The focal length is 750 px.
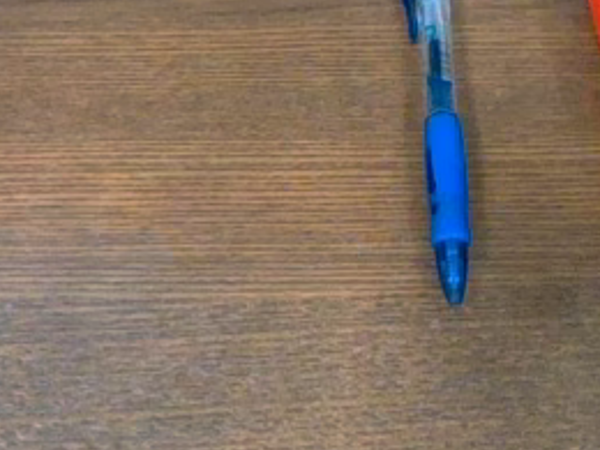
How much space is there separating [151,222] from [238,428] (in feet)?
0.211

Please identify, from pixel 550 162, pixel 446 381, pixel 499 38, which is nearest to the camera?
pixel 446 381

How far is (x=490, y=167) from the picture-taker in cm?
22.1

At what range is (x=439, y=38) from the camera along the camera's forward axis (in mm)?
234

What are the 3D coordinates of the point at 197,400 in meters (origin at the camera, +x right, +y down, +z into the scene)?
(-0.026, 0.044, 0.198)

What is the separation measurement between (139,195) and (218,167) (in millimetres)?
24

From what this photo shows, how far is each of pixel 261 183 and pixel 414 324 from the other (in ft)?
0.201

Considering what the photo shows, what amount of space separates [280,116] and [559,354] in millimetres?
108

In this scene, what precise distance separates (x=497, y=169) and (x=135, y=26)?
5.11 inches

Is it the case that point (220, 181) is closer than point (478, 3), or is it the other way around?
point (220, 181)

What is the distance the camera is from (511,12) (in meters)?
0.246

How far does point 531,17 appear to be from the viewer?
0.244 metres

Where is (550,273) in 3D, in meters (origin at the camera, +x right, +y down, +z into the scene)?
(0.070, 0.013, 0.205)

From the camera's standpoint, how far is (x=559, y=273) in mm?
205

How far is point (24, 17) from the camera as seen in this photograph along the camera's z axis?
25.8 centimetres

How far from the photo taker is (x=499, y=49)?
0.785ft

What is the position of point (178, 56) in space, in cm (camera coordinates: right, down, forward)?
(-3.9, -5.6, 24.7)

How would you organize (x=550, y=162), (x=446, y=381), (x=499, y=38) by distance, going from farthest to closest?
(x=499, y=38), (x=550, y=162), (x=446, y=381)

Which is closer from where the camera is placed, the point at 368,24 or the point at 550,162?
the point at 550,162

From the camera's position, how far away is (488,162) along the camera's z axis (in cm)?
22.2

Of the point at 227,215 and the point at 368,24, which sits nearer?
the point at 227,215

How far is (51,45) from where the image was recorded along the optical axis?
0.828ft

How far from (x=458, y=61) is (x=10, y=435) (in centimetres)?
16.8
